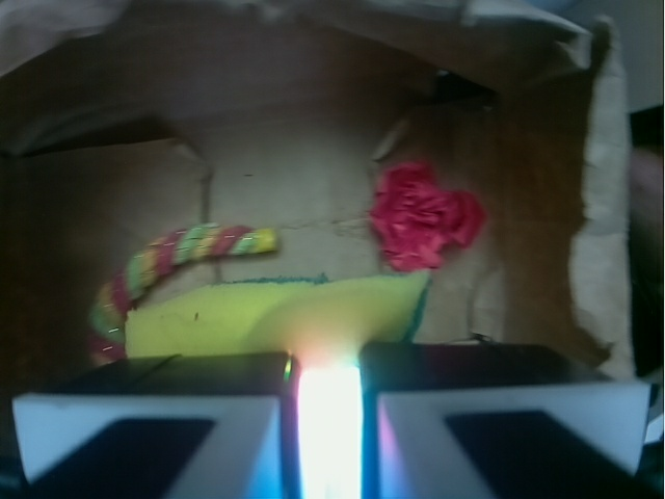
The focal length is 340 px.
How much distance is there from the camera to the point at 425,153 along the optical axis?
217 millimetres

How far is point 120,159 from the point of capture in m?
0.20

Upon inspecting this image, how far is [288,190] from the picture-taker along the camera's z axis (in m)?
0.21

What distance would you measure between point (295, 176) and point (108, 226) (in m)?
0.12

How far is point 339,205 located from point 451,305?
0.313ft

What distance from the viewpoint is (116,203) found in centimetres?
20.1

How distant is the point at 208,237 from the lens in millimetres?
204

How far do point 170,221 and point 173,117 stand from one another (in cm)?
6.1

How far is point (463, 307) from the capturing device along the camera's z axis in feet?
0.71

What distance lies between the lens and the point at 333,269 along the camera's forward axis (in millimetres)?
215

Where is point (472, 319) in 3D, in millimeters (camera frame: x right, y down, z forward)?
(100, 42, 217)

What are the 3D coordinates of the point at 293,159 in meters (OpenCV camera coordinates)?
(-0.014, -0.059, 0.214)

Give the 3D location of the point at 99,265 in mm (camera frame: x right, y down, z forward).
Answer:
(-129, 7, 198)

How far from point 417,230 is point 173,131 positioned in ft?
0.52

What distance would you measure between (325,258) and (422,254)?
5.8 centimetres

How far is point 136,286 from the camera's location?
0.20m

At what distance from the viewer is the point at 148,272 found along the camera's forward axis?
0.20 m

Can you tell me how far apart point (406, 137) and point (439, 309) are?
0.11m
